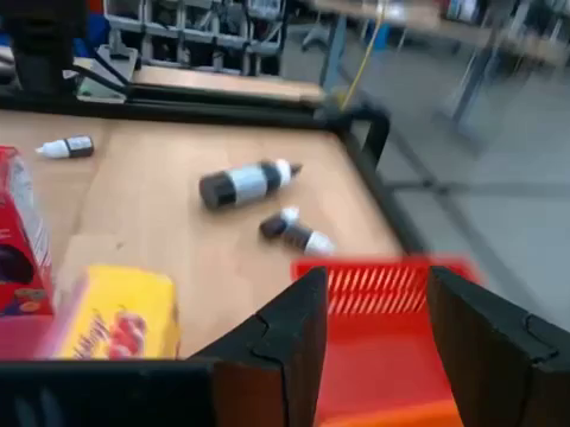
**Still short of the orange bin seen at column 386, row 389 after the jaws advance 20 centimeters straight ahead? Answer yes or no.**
no

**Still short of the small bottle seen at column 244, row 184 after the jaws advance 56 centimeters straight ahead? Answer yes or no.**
no

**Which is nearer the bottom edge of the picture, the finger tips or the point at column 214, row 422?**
the point at column 214, row 422

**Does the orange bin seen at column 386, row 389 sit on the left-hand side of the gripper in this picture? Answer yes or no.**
no

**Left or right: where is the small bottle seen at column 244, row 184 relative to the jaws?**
left

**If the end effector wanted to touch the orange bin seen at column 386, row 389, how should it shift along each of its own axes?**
right 2.3 centimeters, then down 15.7 centimeters, then forward 11.7 centimeters

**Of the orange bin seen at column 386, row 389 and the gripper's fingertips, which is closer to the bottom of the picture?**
the orange bin seen at column 386, row 389

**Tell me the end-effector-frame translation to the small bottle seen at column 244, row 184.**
left 10.5 centimeters, then down 4.8 centimeters, then forward 27.0 centimeters

